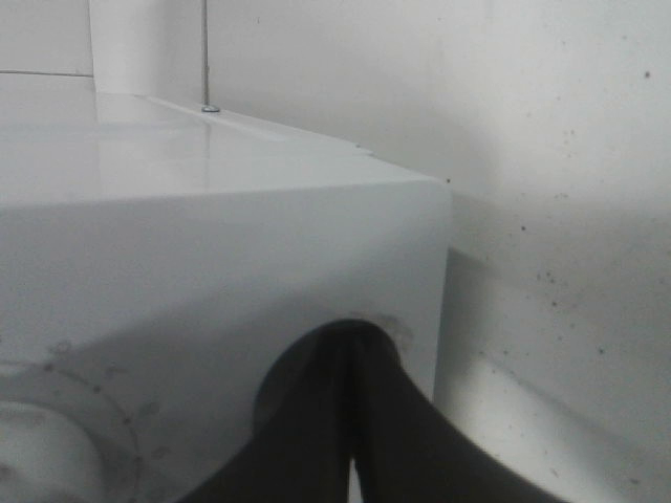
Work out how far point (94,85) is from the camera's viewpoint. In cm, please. Roughly 75.7 cm
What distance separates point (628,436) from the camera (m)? Roughly 0.099 m
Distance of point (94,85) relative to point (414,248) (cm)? Roughly 77.0 cm
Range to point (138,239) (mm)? Roughly 83 mm
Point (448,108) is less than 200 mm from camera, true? Yes
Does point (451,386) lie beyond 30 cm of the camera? No
